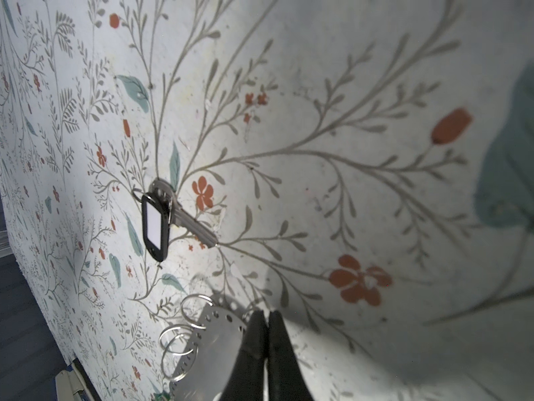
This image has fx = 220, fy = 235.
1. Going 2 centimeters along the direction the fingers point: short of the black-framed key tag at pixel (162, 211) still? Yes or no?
Yes
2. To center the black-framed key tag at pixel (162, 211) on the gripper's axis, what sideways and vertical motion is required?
Left by 5.6 centimeters, then up by 2.5 centimeters
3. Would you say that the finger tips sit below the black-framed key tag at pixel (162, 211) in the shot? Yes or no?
Yes
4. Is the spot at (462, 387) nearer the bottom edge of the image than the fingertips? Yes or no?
Yes
